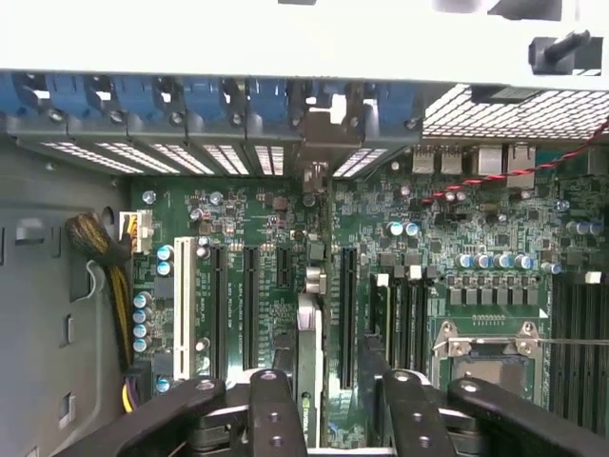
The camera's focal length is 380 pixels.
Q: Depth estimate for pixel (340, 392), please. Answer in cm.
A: 24.0 cm
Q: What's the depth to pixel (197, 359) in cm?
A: 23.4 cm
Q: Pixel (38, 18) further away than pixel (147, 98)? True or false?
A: false
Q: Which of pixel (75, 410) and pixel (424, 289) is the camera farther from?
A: pixel (424, 289)
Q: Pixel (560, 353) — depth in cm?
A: 24.8 cm
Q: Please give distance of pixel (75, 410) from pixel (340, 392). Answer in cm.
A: 14.9 cm
